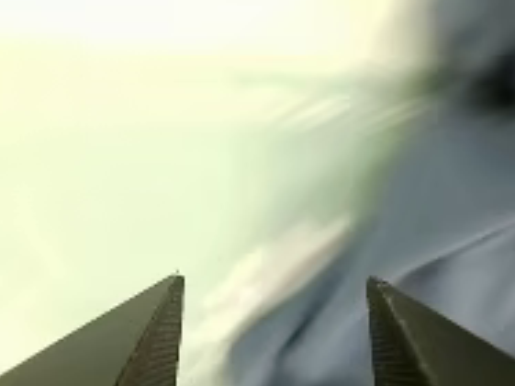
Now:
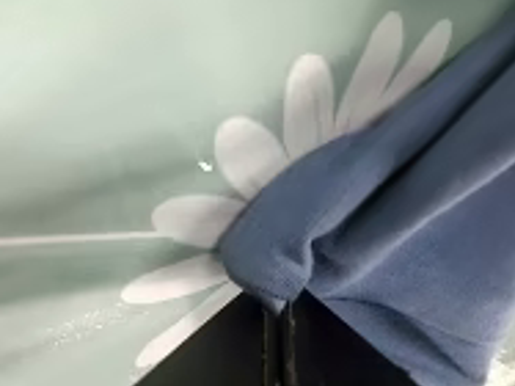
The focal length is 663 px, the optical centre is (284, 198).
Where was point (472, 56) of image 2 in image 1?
[358, 219]
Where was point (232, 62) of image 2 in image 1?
[199, 248]
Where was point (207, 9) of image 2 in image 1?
[178, 230]
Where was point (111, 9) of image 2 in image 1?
[134, 239]
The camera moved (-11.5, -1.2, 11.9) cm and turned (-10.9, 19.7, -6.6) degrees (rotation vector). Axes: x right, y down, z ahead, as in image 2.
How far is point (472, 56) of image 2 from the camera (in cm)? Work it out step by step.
In image 1: (358, 219)
Lens distortion: small
Without the rotation = (358, 219) rotated by (10.9, -19.7, 6.6) degrees = (131, 85)
Disparity in x = 131 - 472 = -341 px
Pixels from centre = 131 - 284 = -153 px
Depth = (focal length × move right - pixels from centre × move ahead) / disparity = (663 × (-11.5) - (-153) × 11.9) / (-341) = (-7624.5 - (-1820.7)) / (-341) = -5803.8 / (-341) = 17.0 cm
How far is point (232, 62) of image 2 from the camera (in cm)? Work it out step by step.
In image 1: (199, 248)
Lens distortion: small
Without the rotation = (199, 248) rotated by (10.9, -19.7, 6.6) degrees = (-54, 93)
Disparity in x = -54 - 232 = -286 px
Pixels from centre = -54 - 284 = -338 px
Depth = (focal length × move right - pixels from centre × move ahead) / disparity = (663 × (-11.5) - (-338) × 11.9) / (-286) = (-7624.5 - (-4022.2)) / (-286) = -3602.3 / (-286) = 12.6 cm
